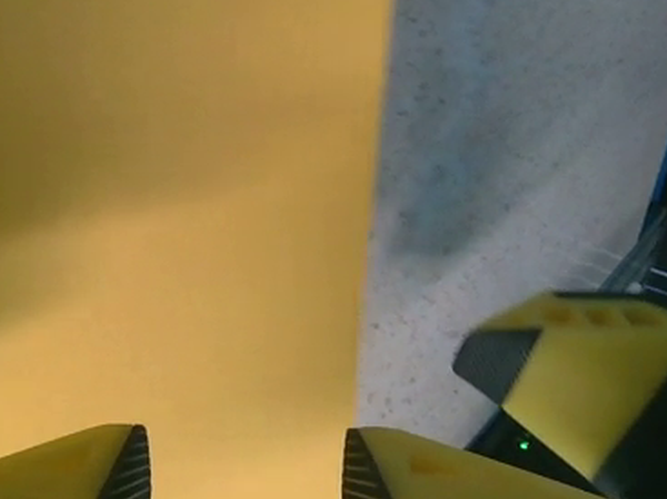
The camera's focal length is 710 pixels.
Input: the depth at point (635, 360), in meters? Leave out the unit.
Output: 0.214
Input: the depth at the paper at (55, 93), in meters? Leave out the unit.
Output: 0.107
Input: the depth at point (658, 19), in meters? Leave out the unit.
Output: 0.400
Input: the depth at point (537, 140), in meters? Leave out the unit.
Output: 0.309
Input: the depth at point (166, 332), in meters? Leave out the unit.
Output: 0.152
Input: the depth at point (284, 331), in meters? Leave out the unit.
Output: 0.192
